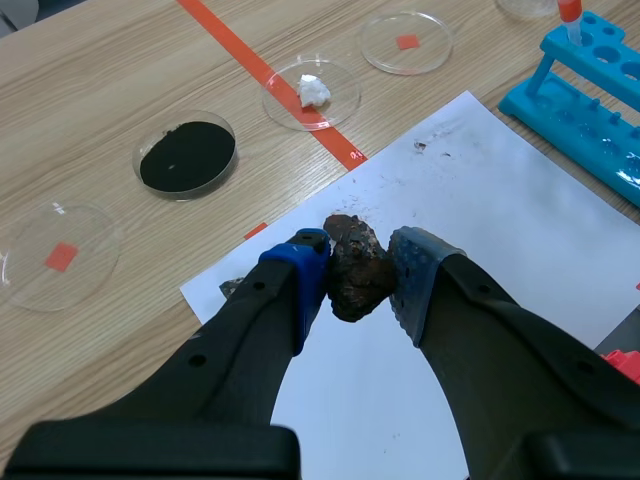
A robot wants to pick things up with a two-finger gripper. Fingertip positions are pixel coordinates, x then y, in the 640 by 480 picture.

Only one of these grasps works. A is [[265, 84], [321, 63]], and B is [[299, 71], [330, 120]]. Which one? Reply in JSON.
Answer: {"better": "B", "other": "misses"}

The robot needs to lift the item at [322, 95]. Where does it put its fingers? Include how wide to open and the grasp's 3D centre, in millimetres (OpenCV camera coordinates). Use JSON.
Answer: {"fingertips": [[312, 72], [312, 120]], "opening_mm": 62, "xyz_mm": [-10, -139, 359]}

